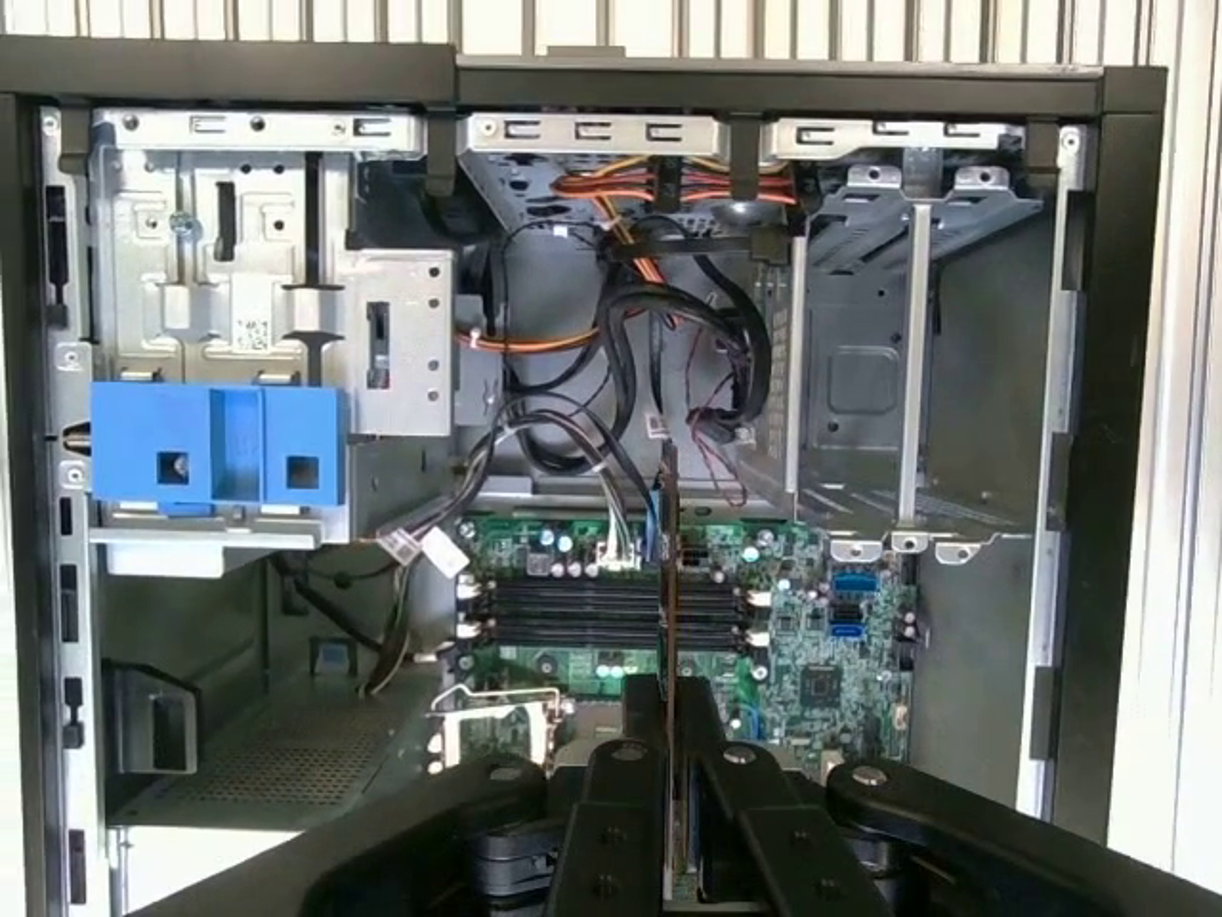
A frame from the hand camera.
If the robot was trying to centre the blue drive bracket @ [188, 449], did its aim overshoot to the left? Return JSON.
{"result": "no"}
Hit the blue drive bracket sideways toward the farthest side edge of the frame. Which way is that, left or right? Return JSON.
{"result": "right"}
